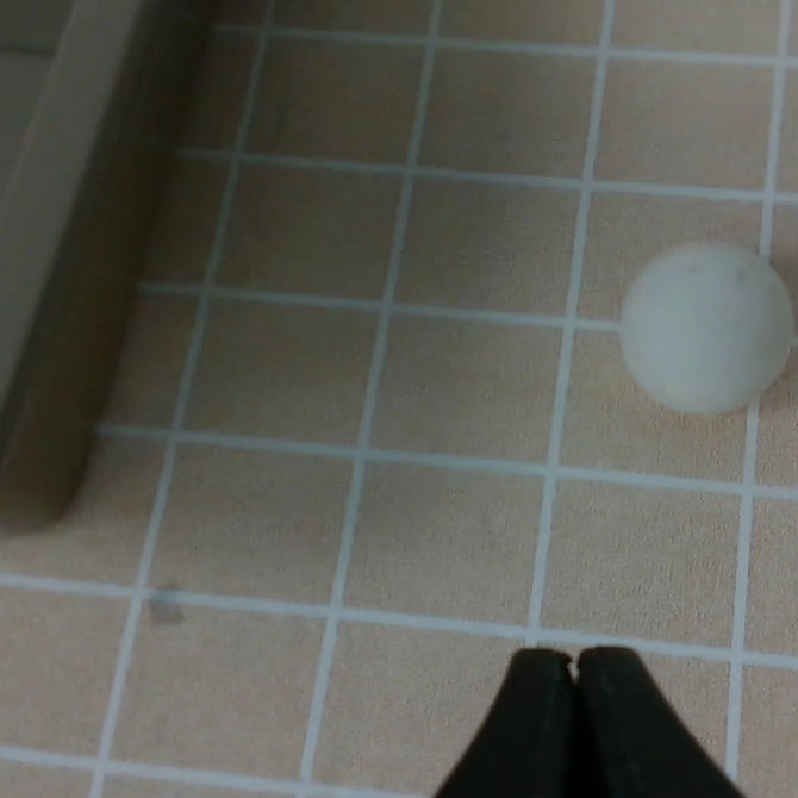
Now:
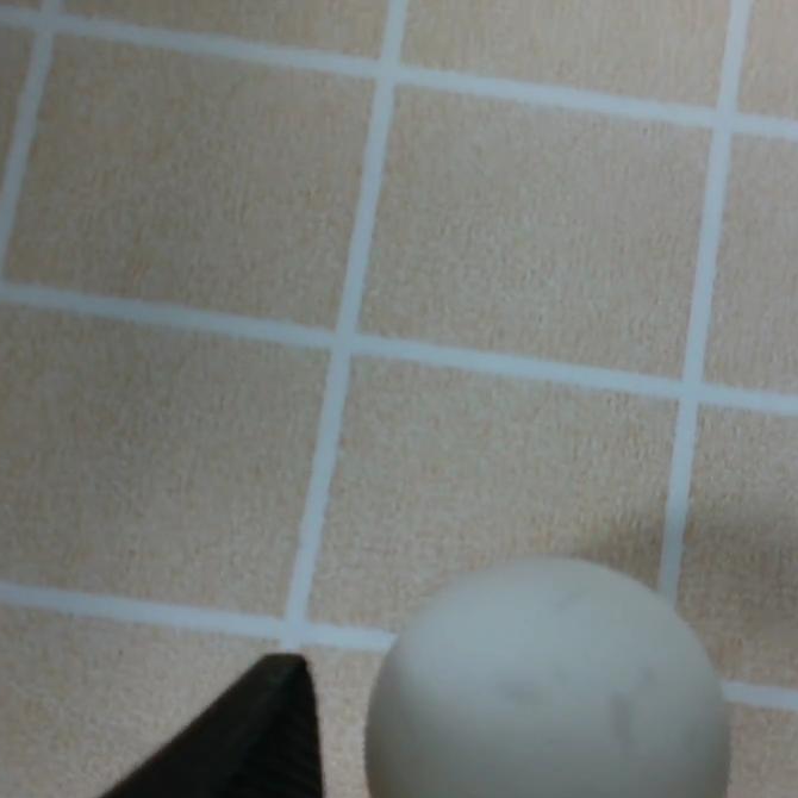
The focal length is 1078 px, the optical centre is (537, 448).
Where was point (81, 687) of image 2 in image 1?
[471, 350]
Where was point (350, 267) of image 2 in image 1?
[589, 148]
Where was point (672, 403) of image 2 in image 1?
[759, 203]
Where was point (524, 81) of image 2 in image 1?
[673, 52]
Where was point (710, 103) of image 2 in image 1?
[773, 54]
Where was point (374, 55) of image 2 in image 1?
[596, 44]
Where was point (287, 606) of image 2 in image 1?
[568, 309]
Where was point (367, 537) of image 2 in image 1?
[606, 275]
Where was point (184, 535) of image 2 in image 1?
[515, 278]
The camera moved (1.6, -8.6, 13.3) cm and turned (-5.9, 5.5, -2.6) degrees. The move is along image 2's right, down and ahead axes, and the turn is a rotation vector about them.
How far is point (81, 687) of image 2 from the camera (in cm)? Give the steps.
Same point in image 1: (471, 350)
Lens distortion: small
With the camera's turn undone = (471, 350) rotated by (5.9, -5.5, 2.6) degrees = (372, 230)
Shift in y = 230 − 687 = -457 px
Pixels from centre = 230 − 448 = -218 px
Depth = (focal length × move down − pixels from centre × move ahead) / shift = (1078 × (-8.6) − (-218) × 13.3) / (-457) = (-9270.8 − (-2899.4)) / (-457) = -6371.4 / (-457) = 13.9 cm
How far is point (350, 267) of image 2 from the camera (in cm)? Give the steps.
Same point in image 1: (589, 148)
Lens distortion: small
With the camera's turn undone = (589, 148) rotated by (5.9, -5.5, 2.6) degrees = (502, 25)
Shift in y = 25 − 267 = -242 px
Pixels from centre = 25 − 448 = -423 px
Depth = (focal length × move down − pixels from centre × move ahead) / shift = (1078 × (-8.6) − (-423) × 13.3) / (-242) = (-9270.8 − (-5625.9)) / (-242) = -3644.9 / (-242) = 15.1 cm
